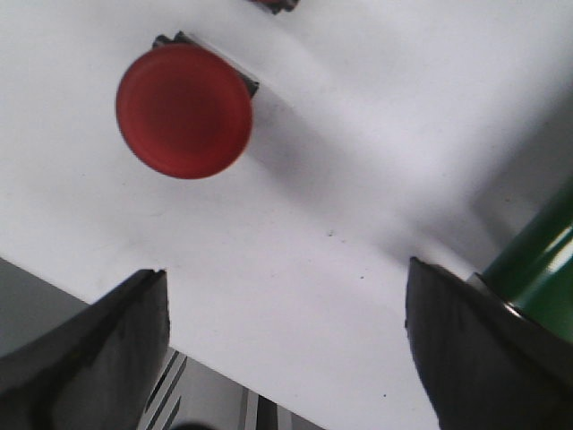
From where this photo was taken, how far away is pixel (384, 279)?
Around 23.7 centimeters.

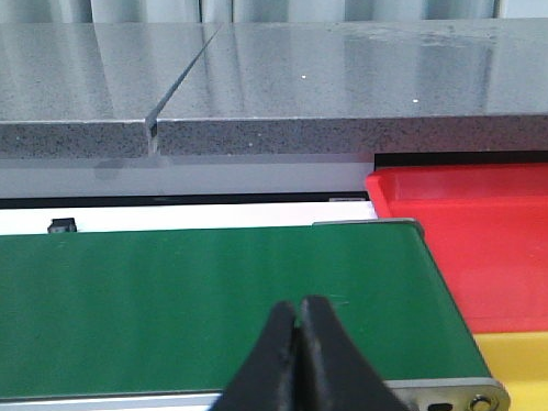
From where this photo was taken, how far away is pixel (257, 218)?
Around 54.3 centimeters.

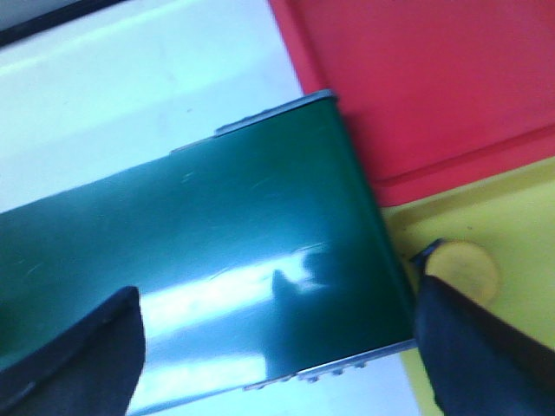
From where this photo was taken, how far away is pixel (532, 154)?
Around 27.9 centimeters.

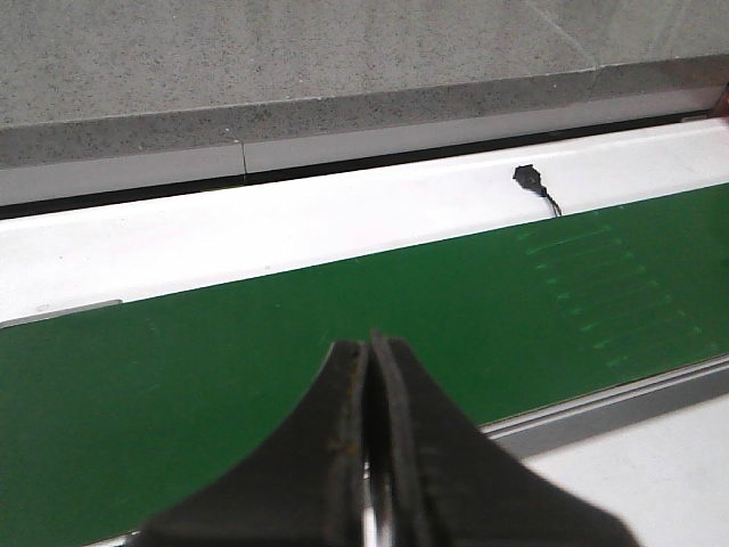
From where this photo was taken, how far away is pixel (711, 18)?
Around 68.4 centimeters.

